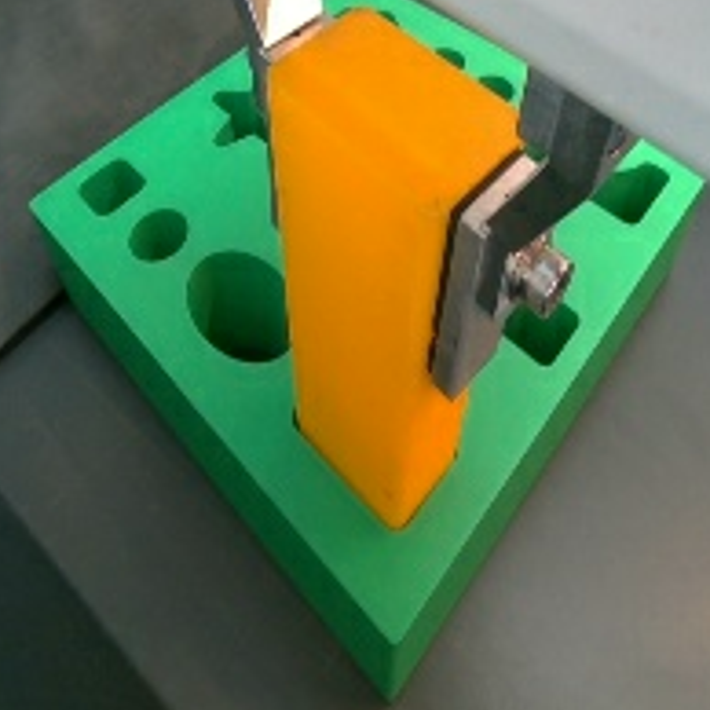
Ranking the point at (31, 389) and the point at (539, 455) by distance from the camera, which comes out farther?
point at (31, 389)
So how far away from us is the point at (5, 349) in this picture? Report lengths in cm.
29.5
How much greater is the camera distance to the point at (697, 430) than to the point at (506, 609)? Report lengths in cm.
3.9
